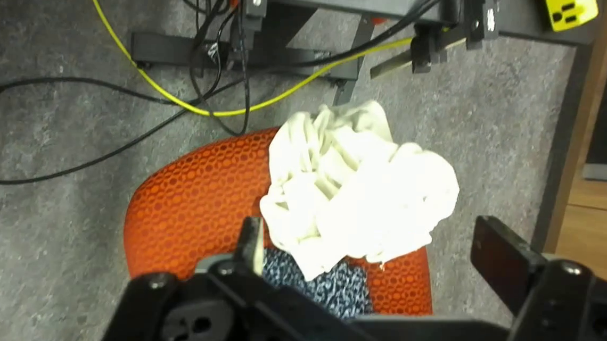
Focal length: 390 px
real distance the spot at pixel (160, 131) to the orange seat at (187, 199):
52.3 centimeters.
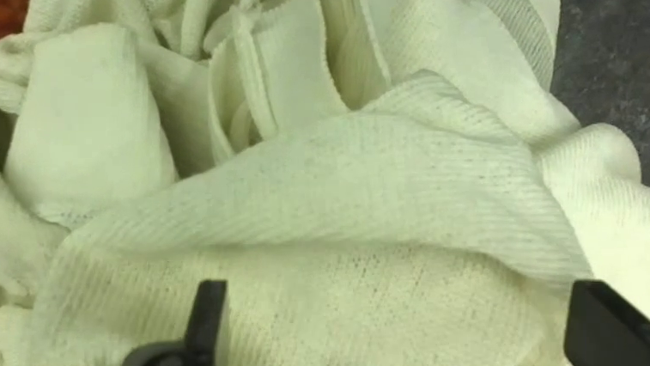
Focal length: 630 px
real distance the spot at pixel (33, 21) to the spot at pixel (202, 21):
6.7 centimeters.
